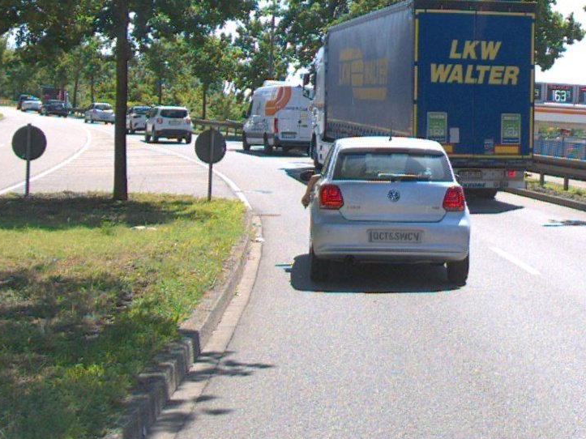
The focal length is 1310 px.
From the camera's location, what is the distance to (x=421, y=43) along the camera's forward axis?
25564 mm

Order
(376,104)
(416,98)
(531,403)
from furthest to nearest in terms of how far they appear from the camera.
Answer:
(376,104) → (416,98) → (531,403)

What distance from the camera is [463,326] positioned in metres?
10.5

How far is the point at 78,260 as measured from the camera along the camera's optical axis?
14.3 metres

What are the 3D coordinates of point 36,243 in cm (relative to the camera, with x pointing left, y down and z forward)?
(308, 26, 1635)

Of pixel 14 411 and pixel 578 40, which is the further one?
pixel 578 40

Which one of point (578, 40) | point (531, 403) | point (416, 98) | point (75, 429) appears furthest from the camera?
point (578, 40)

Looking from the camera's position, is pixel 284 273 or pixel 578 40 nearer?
pixel 284 273

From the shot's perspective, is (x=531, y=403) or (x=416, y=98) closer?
(x=531, y=403)

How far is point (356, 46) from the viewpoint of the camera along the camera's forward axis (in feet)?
111

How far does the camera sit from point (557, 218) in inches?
911

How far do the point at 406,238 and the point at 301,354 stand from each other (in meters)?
3.89

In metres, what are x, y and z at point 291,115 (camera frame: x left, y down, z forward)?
(0.04, -3.85, 50.87)

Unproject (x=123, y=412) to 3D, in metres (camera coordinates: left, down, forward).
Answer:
(0.82, 0.90, 6.66)

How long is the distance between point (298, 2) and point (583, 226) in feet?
130

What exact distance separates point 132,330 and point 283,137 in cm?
4192

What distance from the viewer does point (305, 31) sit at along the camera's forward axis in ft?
202

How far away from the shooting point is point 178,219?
20672 mm

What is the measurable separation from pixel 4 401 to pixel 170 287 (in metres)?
4.55

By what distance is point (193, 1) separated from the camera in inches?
929

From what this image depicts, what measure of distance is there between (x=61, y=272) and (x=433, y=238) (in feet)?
11.8

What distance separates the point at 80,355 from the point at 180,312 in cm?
184

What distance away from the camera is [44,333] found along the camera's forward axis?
864cm
